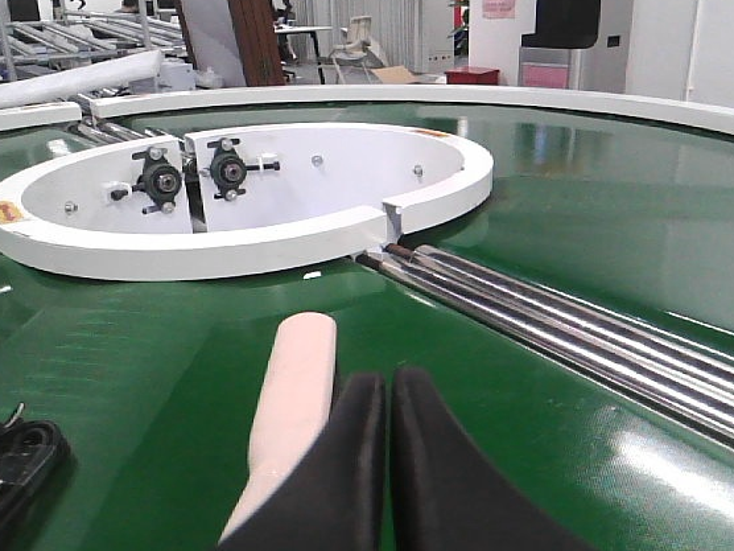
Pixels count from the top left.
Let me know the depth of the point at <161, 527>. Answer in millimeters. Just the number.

343

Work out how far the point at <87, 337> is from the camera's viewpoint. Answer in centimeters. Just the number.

53.1

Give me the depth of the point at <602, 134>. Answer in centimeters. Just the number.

118.0

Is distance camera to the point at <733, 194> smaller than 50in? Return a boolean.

True

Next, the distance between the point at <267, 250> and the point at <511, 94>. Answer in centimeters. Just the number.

109.0

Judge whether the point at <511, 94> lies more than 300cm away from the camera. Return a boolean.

False

